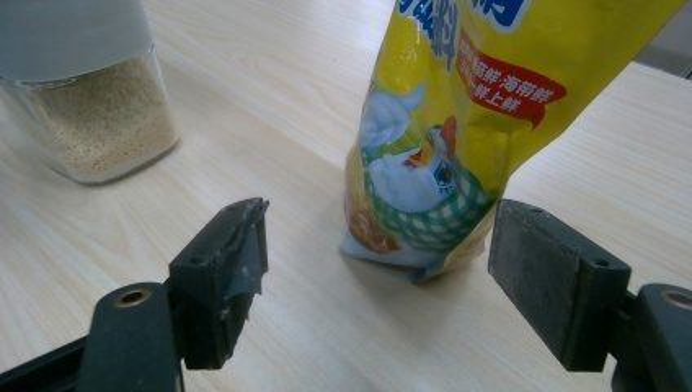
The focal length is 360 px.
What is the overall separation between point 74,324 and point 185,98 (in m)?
0.184

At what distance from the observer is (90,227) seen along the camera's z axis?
0.188 m

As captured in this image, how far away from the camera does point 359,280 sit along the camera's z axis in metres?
0.182

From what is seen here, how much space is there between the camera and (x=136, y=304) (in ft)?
0.195

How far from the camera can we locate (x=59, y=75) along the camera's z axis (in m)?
0.161

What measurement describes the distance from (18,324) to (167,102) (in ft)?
0.445

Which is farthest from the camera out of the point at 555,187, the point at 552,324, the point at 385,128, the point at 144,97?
the point at 555,187

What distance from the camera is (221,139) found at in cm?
24.9

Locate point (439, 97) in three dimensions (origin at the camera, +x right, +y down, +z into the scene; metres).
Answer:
(0.034, -0.036, 0.128)

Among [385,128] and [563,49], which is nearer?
[563,49]

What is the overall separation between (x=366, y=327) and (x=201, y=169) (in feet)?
0.467

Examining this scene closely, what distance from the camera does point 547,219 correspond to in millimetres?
84

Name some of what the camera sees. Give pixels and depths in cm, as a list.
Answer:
- pouch (480,123): 9.8 cm

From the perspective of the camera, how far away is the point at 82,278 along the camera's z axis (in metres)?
0.168

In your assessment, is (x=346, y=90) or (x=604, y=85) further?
(x=346, y=90)

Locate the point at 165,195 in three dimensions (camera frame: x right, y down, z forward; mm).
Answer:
(-106, 0, 208)

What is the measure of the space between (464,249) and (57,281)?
186 mm

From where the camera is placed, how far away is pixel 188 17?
388 millimetres
